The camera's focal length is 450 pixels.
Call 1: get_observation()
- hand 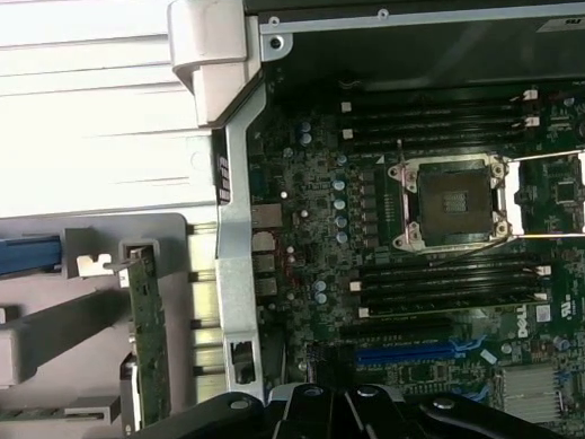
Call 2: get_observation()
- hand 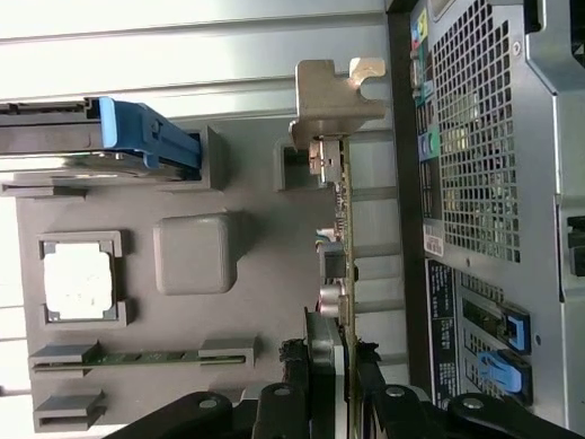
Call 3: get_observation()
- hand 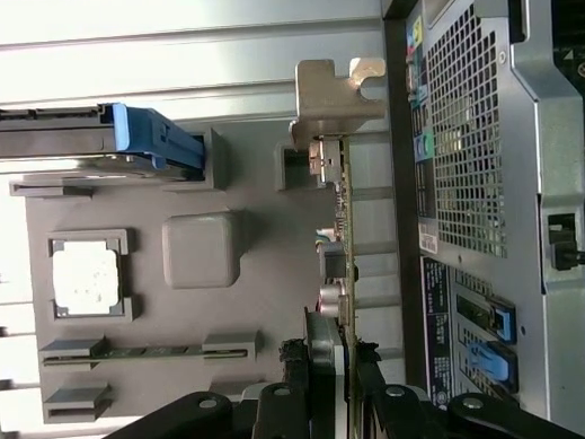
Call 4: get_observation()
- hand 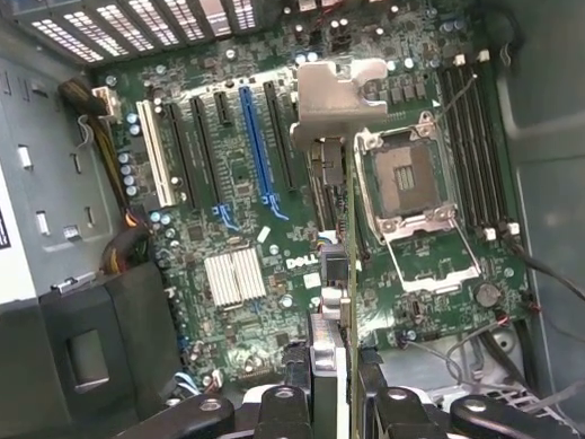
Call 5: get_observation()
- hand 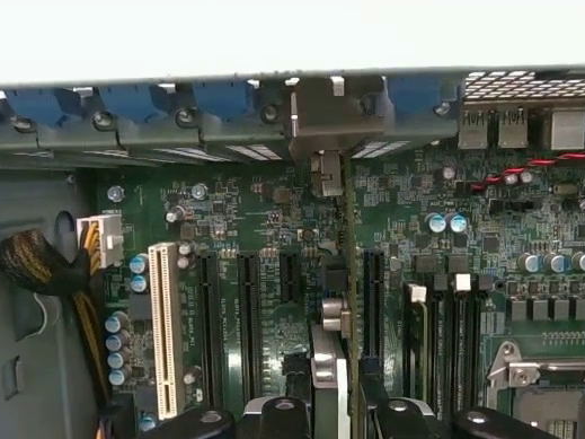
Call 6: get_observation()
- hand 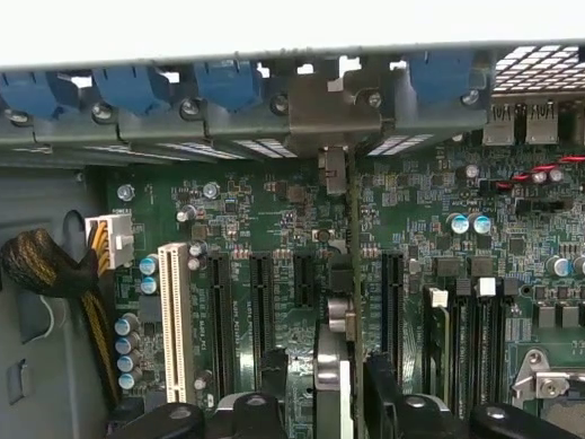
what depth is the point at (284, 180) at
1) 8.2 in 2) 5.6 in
1) 8.2 in
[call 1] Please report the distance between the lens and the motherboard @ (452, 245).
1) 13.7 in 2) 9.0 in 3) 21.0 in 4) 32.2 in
1) 13.7 in
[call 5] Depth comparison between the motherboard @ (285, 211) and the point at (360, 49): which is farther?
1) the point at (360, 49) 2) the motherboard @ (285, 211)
2) the motherboard @ (285, 211)
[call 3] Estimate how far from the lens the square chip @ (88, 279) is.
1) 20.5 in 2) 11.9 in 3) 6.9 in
2) 11.9 in
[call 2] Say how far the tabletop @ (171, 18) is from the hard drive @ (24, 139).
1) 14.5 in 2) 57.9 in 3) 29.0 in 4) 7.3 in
4) 7.3 in
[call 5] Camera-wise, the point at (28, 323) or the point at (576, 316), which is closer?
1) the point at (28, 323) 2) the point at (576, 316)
1) the point at (28, 323)
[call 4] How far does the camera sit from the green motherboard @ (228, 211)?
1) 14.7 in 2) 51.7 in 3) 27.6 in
1) 14.7 in
